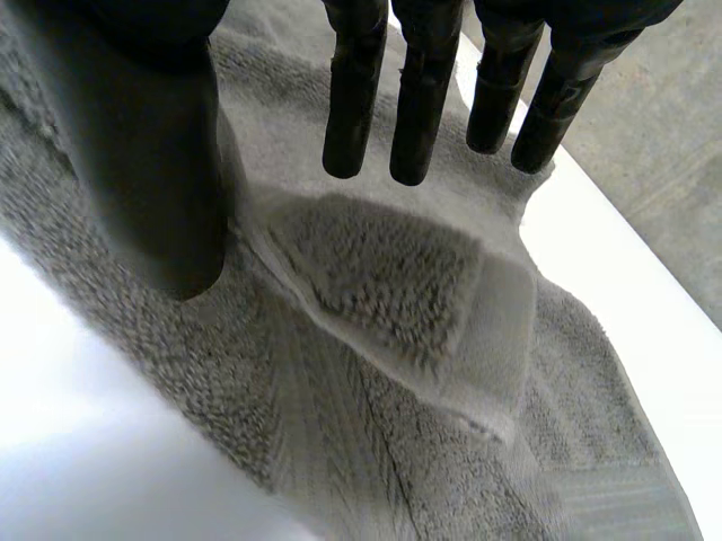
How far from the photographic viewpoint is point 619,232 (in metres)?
0.555

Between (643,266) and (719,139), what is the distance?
0.189m

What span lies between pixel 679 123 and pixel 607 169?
0.100m

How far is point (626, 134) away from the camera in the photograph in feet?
2.068

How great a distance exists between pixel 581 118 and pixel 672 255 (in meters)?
0.253

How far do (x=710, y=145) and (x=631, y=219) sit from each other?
122 millimetres

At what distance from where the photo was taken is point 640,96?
0.620 meters

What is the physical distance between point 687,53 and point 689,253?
10.45 inches

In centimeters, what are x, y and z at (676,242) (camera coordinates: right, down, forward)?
(41.1, -3.1, 56.6)

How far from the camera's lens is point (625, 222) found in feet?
1.925

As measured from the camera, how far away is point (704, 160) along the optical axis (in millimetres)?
552

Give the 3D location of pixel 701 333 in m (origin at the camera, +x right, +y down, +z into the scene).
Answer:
(0.378, 0.073, 0.483)

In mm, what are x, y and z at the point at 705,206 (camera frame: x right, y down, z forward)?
(432, -75, 546)

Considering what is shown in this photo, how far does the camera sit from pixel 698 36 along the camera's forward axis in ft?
1.872

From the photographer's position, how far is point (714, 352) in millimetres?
469

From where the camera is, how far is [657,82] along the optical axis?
0.605m

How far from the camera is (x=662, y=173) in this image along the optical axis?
0.588 metres

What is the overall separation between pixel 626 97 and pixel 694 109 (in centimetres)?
9.3
